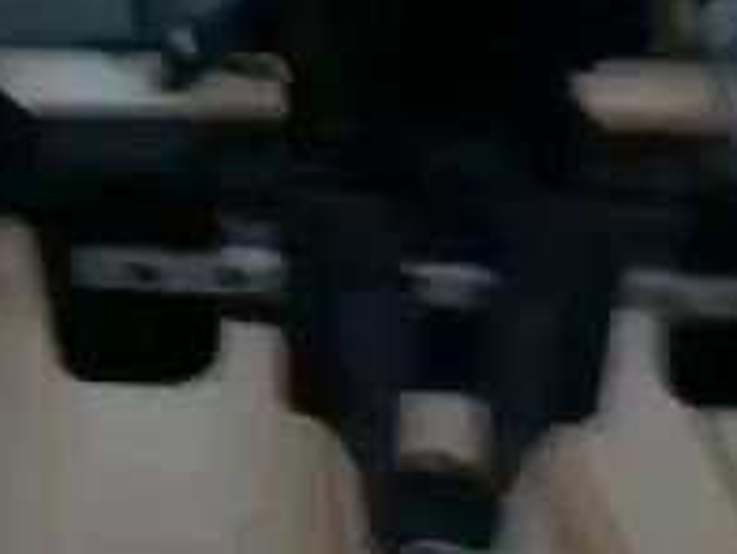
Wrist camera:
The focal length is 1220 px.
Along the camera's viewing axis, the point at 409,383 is 23 cm out.
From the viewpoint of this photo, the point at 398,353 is 24 cm away.
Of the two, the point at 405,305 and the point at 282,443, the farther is the point at 282,443.
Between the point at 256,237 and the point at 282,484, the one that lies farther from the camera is the point at 282,484.
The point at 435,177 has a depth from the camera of 27 cm.
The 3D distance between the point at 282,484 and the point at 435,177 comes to 18 cm.
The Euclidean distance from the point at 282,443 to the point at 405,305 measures 19 cm.
